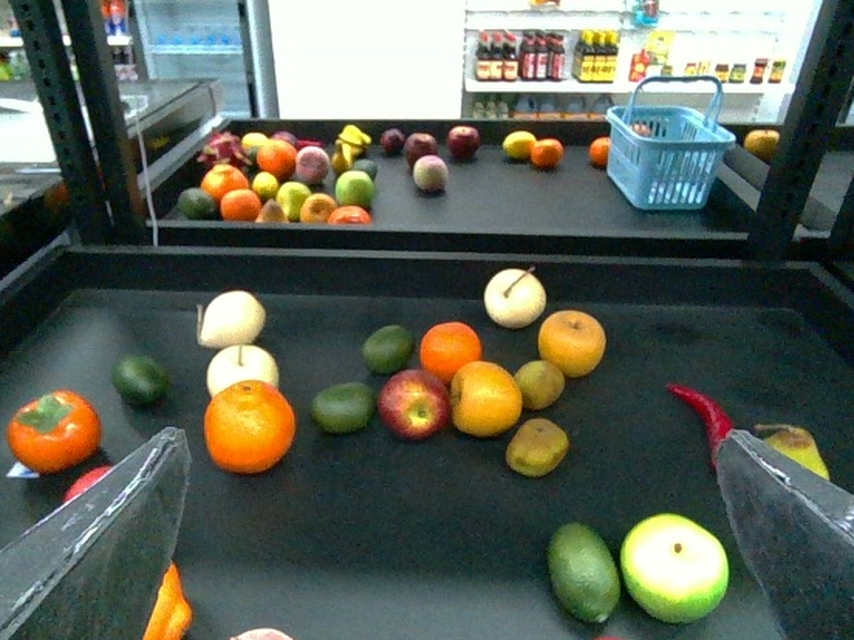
How wide is the rounder yellow fruit at x=485, y=393 from the gripper's point of view, in centimeters?
Answer: It's about 8.1 centimetres across.
Would you say the pale blue slatted basket or the red chili at x=718, y=424 is farther from the camera?
Answer: The pale blue slatted basket is further away.
Range to the rounder yellow fruit at x=485, y=393, in centimeters?
Answer: Estimated at 68.7 centimetres.
How far apart, point to point, are the pale blue slatted basket at x=664, y=169 and the red chili at x=718, y=424, in centimeters?
Answer: Roughly 78.5 centimetres.
